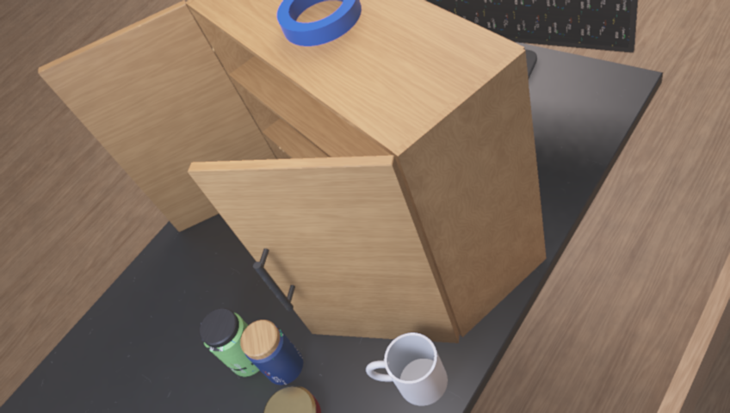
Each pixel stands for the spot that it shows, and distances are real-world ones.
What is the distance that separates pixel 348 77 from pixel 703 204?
1310mm

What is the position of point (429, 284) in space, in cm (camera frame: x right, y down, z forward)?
(8.5, 10.3, 83.7)

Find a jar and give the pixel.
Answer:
(226,340)

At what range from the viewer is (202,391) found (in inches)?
41.33

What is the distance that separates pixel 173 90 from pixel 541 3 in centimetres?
64.6

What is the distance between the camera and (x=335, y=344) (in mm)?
1034

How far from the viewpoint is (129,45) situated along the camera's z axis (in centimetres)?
97.0

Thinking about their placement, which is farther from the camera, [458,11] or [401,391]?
[458,11]

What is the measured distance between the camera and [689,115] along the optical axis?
72.95 inches

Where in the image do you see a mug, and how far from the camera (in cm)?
[412,366], 97.0 cm

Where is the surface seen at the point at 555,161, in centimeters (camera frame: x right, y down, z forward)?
(34.2, -8.1, 113.2)

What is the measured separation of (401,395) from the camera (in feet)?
3.122

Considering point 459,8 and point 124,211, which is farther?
point 124,211

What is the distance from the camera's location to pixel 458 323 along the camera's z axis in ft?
3.097

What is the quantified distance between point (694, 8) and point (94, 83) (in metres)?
1.943

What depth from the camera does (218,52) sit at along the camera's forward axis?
102.5 cm

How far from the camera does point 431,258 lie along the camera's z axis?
80.8cm

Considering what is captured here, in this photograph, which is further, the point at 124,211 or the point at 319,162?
the point at 124,211

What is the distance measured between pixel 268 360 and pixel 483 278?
0.341 metres
